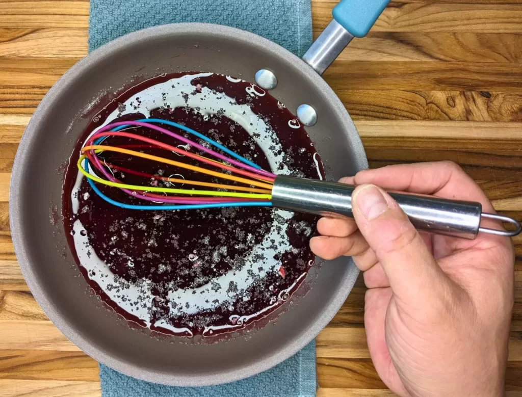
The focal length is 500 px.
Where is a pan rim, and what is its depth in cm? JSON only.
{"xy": [29, 265], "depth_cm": 30.4}
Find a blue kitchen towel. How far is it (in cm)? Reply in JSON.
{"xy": [252, 387], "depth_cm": 34.1}
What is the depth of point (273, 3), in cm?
35.1
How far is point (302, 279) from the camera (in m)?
0.354
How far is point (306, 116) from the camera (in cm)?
35.2
